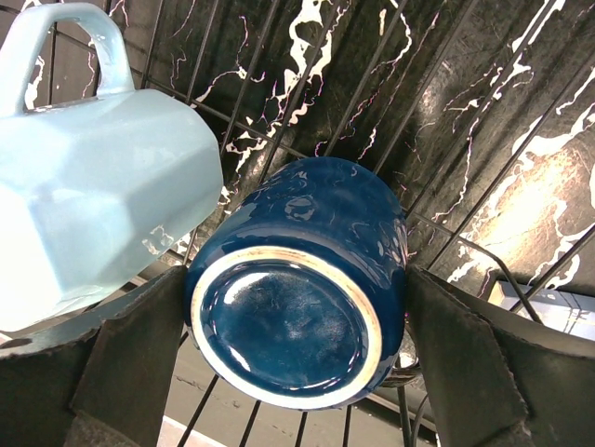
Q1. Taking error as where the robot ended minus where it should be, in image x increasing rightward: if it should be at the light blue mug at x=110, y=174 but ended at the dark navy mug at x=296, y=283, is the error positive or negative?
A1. positive

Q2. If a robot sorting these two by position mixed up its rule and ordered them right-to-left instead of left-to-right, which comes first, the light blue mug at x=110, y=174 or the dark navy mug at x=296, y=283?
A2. the dark navy mug

